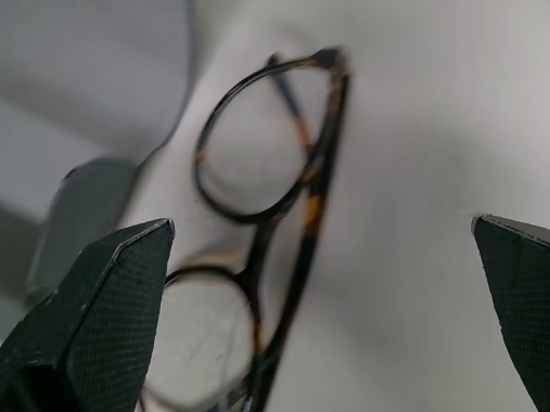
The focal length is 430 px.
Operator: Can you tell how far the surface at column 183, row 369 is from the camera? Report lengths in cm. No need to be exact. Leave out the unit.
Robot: 15
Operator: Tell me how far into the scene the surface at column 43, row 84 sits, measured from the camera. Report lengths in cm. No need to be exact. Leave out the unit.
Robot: 16
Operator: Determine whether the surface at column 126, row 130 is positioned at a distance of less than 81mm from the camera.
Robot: No.
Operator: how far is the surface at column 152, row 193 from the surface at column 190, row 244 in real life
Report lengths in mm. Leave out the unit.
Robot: 23
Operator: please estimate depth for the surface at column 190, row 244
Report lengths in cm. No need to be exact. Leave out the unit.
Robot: 15
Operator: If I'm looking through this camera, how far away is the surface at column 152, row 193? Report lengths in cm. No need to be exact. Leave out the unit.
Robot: 15
